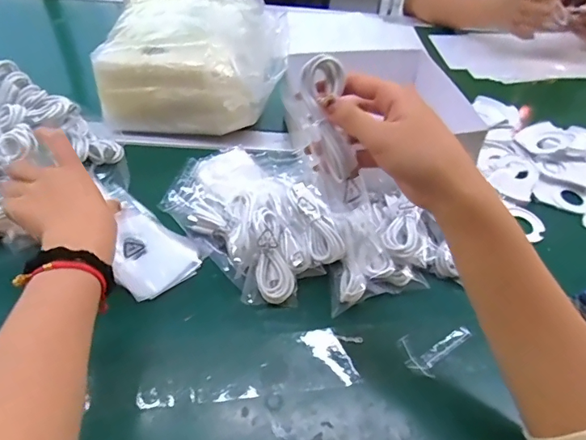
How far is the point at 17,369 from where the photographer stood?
0.285 meters

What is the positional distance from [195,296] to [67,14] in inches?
79.51

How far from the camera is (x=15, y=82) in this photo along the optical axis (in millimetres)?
543

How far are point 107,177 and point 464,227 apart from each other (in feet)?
1.400

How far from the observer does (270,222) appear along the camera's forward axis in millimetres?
472

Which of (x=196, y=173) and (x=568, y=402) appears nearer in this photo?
(x=568, y=402)

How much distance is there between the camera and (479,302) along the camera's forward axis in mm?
323

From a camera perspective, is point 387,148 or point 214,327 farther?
point 214,327

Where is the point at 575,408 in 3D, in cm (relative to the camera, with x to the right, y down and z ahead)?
(19.0, 12.6, 29.7)

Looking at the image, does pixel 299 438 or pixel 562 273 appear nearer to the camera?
pixel 299 438

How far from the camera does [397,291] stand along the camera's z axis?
448 millimetres

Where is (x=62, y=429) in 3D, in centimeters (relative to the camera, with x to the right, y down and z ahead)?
(-13.9, 12.7, 28.1)

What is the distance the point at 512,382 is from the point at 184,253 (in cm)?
31.8

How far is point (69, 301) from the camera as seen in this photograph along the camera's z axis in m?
0.337

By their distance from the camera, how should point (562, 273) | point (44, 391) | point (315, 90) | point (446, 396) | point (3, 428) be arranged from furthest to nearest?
point (562, 273) > point (446, 396) > point (315, 90) > point (44, 391) > point (3, 428)

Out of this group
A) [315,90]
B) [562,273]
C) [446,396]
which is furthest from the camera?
[562,273]

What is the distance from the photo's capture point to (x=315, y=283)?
0.455 m

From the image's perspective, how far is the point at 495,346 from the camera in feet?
1.068

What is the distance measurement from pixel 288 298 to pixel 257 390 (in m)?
0.091

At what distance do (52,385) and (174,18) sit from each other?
454 millimetres

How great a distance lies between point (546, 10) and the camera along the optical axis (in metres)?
0.672

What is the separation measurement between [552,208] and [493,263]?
31.5cm

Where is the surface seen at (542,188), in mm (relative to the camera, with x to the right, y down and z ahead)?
(322, -41, 571)
